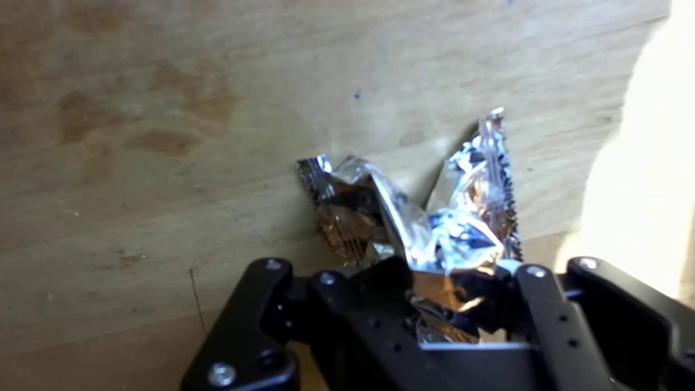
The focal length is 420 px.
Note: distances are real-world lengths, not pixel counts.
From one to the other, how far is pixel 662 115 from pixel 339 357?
0.135m

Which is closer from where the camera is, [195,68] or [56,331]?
[195,68]

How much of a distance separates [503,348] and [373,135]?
0.253 feet

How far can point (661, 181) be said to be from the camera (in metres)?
0.157

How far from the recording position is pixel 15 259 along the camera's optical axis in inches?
6.16

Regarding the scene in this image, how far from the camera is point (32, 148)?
0.136 metres

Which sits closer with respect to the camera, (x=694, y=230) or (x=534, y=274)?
(x=534, y=274)

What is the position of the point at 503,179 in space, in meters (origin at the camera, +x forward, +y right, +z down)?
(0.150, 0.056, -0.006)

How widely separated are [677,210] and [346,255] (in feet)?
0.426

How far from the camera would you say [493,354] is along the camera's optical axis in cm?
9.3

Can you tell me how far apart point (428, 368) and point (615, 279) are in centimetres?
7.2

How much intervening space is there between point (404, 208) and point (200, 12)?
0.277 ft

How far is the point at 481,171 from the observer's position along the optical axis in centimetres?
14.7

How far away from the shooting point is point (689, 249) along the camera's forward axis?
17.2cm

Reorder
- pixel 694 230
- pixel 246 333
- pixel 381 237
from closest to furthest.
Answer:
pixel 246 333 < pixel 381 237 < pixel 694 230

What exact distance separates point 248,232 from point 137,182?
0.041 m

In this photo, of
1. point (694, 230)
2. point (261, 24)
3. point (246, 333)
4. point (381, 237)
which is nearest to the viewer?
point (246, 333)

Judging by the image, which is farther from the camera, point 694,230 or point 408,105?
point 694,230

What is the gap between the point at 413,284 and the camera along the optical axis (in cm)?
12.7

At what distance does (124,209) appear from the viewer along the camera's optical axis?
0.149m

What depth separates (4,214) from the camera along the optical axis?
0.483ft

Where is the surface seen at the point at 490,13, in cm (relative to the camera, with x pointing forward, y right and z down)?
(12.5, 4.3, -5.4)

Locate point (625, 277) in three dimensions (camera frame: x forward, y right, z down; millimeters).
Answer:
(119, 79, 23)
